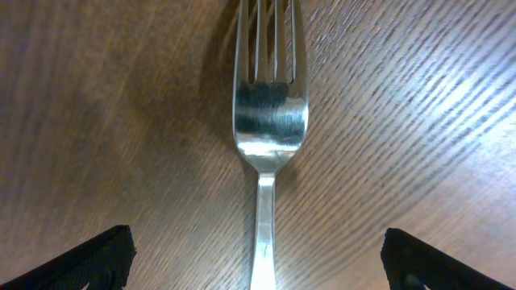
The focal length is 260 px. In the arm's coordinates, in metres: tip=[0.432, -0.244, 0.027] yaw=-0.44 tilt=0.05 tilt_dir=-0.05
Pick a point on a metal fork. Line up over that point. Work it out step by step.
Metal fork: at (269, 103)
Going straight down, the gripper lands at: (252, 192)
Error right in the picture: about 0.006 m
Error up in the picture: about 0.047 m
Picture right, in the arm's axes = (cos(yaw), sin(yaw)) = (cos(-0.44), sin(-0.44)) = (0.905, -0.426)
Picture up, in the arm's axes = (-sin(yaw), cos(yaw)) = (0.426, 0.905)
Move = error right * picture right + error up * picture up = 0.006 * (0.905, -0.426) + 0.047 * (0.426, 0.905) = (0.025, 0.040) m
Goal = tip + move = (0.432, -0.244) + (0.025, 0.040) = (0.457, -0.204) m
Length of the move = sqrt(0.025^2 + 0.040^2) = 0.047 m
Lined up already (within 0.02 m)? 0.047 >= 0.02, so no
